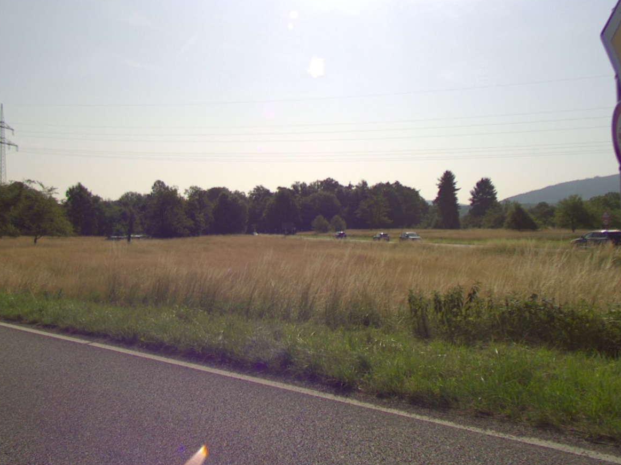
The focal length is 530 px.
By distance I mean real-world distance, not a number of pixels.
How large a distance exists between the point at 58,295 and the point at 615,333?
9.21 meters

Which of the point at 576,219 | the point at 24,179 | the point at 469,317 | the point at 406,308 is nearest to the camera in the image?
the point at 469,317

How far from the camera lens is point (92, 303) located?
948cm

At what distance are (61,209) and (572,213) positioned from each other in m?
72.8

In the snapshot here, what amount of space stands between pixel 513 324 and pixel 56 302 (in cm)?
734

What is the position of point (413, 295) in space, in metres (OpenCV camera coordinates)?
(1.37, 0.84, 7.60)

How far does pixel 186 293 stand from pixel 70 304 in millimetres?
1982

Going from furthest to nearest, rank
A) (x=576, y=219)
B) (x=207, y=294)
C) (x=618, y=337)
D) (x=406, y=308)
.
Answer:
1. (x=576, y=219)
2. (x=207, y=294)
3. (x=406, y=308)
4. (x=618, y=337)

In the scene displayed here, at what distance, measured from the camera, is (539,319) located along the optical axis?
704 centimetres

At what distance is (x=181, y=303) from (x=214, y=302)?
55cm

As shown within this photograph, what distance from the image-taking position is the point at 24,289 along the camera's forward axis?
10.9 meters

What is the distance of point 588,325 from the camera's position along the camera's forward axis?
6.87m

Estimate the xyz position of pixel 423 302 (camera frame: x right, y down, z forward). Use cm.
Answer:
(143, 89, 729)

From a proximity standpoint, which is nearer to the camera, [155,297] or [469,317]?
[469,317]

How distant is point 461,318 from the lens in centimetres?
749

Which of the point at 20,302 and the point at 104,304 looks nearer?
the point at 20,302

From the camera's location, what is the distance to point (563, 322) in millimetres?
6975

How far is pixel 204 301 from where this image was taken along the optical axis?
9055 millimetres

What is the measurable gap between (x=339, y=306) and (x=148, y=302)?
131 inches

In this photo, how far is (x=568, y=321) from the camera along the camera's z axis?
698 cm

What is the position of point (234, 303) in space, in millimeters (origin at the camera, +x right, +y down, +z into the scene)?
(-1362, 1222, 9362)

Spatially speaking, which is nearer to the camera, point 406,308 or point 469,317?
point 469,317

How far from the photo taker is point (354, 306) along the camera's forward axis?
819 centimetres
